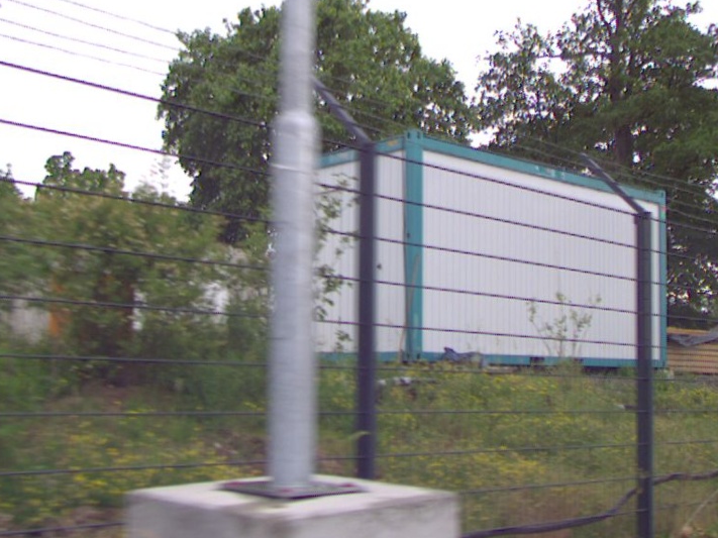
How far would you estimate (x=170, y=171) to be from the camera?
8.83 metres

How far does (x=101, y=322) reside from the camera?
8.24m

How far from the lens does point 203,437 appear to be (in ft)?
24.7

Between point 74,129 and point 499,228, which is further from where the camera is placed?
point 499,228

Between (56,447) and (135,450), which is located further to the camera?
(135,450)

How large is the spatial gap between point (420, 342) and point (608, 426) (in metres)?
3.68

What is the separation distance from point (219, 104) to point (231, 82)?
30cm

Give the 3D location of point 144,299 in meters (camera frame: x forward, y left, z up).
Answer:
(21.14, 4.59, -0.64)

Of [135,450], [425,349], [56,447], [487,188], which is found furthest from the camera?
[487,188]

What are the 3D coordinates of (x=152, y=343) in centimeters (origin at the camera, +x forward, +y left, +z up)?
(899, 188, -66)

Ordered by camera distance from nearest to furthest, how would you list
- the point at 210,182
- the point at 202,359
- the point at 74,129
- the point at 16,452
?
the point at 74,129 → the point at 16,452 → the point at 202,359 → the point at 210,182

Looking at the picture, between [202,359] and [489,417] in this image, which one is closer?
[202,359]

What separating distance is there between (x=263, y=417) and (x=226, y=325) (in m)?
1.31

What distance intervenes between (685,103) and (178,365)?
56009 millimetres

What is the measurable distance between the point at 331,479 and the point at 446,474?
1125 mm

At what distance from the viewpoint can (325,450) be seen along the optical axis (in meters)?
7.52

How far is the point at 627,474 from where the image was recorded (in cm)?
696

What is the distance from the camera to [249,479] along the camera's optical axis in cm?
723

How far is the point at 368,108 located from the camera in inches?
202

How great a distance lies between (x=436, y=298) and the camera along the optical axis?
1273 cm

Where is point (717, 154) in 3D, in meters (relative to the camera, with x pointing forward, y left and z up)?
(52.24, -18.05, 5.50)

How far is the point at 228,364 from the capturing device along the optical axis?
27.2ft

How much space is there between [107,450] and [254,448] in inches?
72.3
